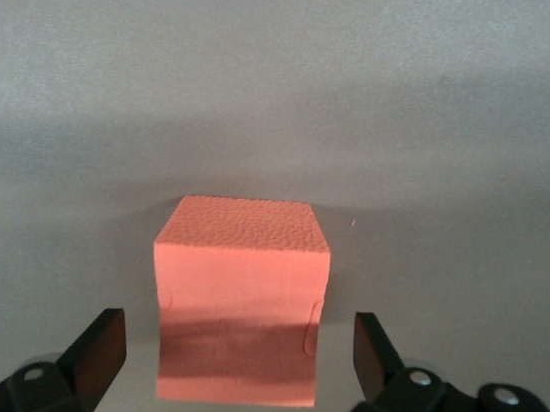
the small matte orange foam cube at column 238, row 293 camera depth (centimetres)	12.8
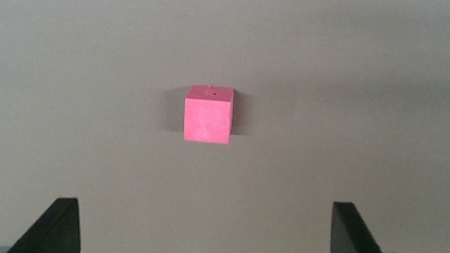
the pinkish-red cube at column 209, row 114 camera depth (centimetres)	55.7
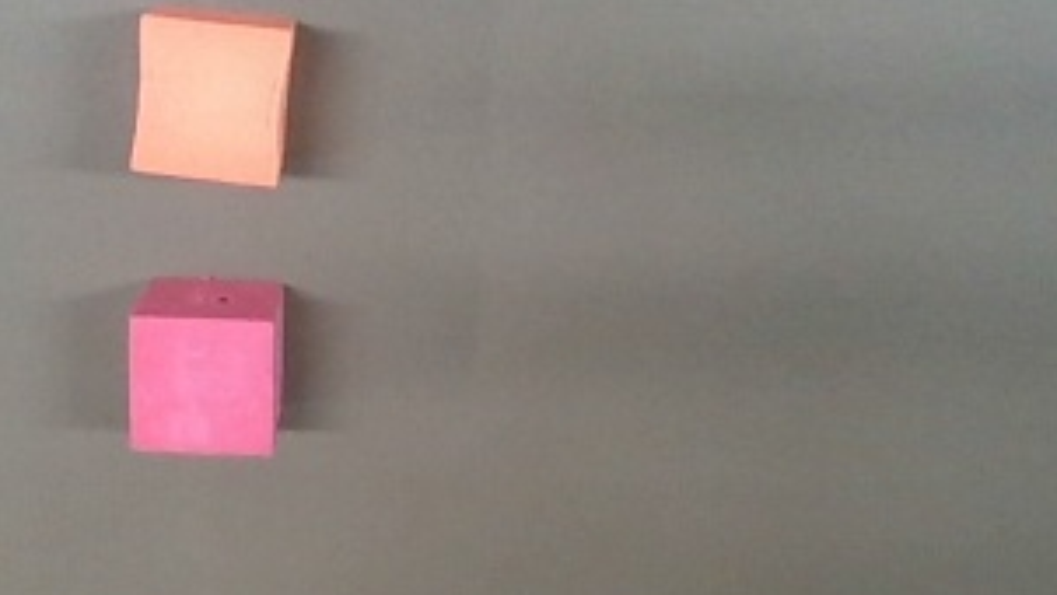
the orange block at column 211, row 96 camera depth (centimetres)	53.8
